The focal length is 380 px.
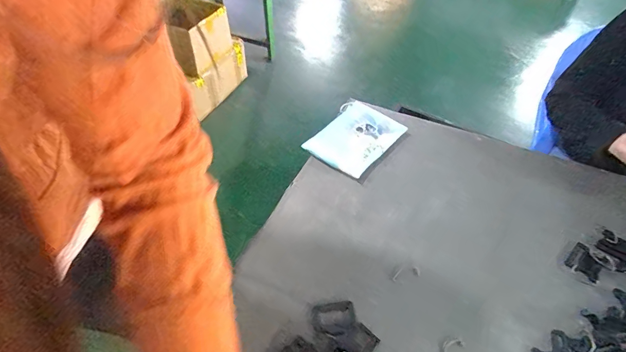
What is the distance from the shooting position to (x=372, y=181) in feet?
2.08

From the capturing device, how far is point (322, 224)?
0.58m

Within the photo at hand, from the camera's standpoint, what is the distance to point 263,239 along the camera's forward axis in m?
0.56

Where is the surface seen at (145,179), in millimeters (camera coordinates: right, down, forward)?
(-114, 2, 264)

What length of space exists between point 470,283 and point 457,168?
21.8cm

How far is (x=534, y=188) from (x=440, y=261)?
24.2 cm

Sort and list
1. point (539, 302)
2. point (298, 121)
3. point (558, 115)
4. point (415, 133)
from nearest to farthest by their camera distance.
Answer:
point (539, 302), point (415, 133), point (558, 115), point (298, 121)

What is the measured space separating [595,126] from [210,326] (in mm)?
879

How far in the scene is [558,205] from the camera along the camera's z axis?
61.2 cm

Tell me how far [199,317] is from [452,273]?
0.39 meters

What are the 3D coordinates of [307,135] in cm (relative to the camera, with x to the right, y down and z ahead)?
(-2.6, -21.0, 193.6)

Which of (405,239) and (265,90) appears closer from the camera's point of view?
(405,239)

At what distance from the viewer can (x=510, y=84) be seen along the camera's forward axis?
79.92 inches

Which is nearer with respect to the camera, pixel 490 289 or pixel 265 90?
pixel 490 289

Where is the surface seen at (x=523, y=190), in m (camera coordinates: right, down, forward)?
(0.354, 0.024, 0.623)

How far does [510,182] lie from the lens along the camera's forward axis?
631mm

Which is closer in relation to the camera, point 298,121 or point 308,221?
point 308,221

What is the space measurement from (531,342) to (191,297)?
428 mm

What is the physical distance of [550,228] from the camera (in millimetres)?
578

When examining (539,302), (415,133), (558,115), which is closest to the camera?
(539,302)

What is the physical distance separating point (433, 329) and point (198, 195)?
353 mm

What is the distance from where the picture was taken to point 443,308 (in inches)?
19.35

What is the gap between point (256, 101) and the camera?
2.06 meters
